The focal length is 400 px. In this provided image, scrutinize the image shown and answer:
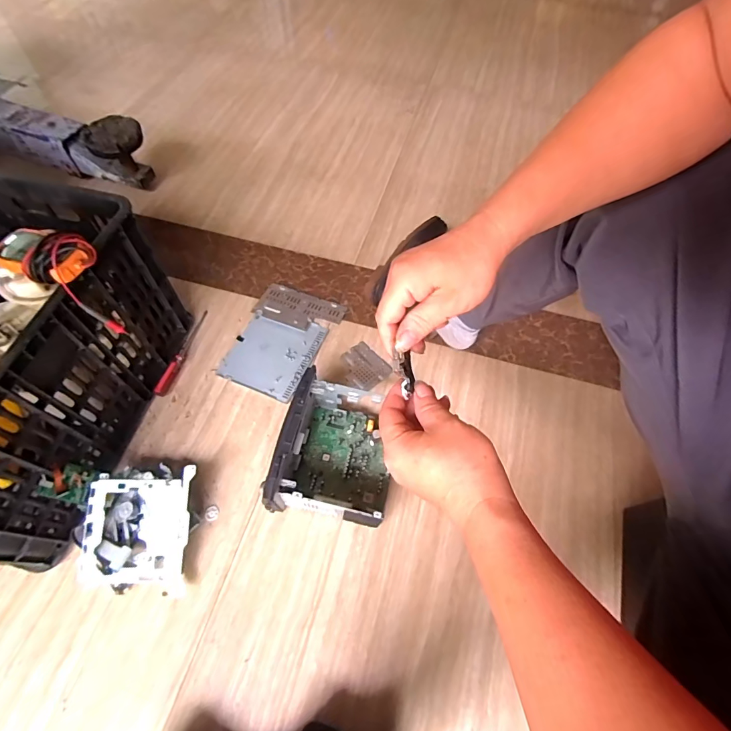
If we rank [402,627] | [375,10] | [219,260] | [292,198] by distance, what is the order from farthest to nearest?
[375,10] → [292,198] → [219,260] → [402,627]

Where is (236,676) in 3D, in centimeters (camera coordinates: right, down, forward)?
(-17.9, 43.0, 55.5)

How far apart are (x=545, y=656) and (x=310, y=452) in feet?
1.684

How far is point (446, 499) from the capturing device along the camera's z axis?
0.912ft

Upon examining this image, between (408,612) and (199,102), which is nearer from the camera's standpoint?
(408,612)

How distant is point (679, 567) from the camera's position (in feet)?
1.112

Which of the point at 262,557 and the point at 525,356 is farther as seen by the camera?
the point at 525,356

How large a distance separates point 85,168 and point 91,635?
3.374 feet

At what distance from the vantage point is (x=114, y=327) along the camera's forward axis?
60.2 centimetres

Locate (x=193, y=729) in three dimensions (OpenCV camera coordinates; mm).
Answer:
(-228, 481, 531)

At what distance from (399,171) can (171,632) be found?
1.091 meters

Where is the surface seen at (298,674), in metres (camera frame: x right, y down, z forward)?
(-0.092, 0.423, 0.551)

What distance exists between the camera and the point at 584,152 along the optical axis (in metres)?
0.305

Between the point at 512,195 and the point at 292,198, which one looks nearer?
the point at 512,195

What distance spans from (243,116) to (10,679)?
1.337 metres

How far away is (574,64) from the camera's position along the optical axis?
4.359ft

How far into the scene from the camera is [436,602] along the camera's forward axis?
593mm

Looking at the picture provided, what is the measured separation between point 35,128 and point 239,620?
117.2 cm

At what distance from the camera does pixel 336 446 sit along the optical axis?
685mm

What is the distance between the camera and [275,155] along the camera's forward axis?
1.111 meters

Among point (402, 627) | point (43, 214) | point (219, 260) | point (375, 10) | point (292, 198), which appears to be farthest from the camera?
point (375, 10)

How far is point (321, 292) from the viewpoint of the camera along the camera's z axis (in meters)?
0.866

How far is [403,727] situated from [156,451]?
55.3 cm
